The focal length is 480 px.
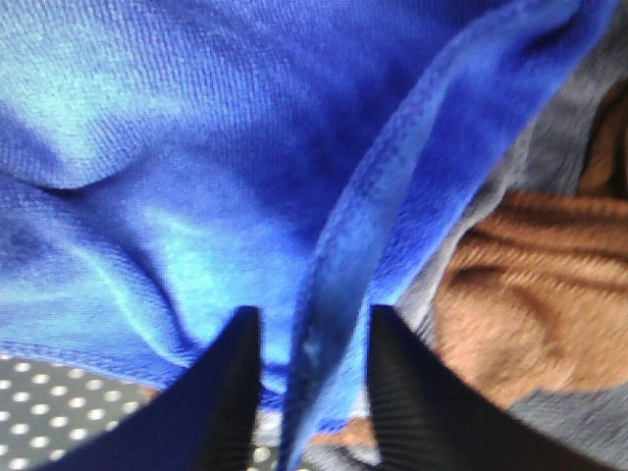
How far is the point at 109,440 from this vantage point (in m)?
0.066

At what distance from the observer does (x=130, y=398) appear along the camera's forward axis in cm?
23.3

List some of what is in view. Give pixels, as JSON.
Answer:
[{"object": "grey cloth", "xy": [579, 109]}, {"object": "towel", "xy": [324, 295]}, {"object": "brown cloth", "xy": [530, 295]}]

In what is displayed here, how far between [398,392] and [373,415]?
0.084ft

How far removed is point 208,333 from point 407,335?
7.2cm

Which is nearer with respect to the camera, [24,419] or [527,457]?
[527,457]

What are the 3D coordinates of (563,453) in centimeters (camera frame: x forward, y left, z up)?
(6.3, -3.2, -3.1)

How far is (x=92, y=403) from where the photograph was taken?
0.752ft

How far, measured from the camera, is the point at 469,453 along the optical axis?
0.062m

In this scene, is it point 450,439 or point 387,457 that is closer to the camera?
point 450,439

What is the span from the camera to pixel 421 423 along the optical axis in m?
0.073

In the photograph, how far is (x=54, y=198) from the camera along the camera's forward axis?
0.142 metres

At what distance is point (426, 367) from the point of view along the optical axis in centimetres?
8.8

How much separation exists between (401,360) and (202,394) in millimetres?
36

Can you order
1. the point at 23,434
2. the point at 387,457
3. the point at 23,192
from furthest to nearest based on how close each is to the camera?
the point at 23,434, the point at 23,192, the point at 387,457

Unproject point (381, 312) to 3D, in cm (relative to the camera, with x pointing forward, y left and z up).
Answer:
(11.1, -1.6, -2.3)

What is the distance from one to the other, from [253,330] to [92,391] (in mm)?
167

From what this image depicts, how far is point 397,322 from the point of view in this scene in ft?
0.348
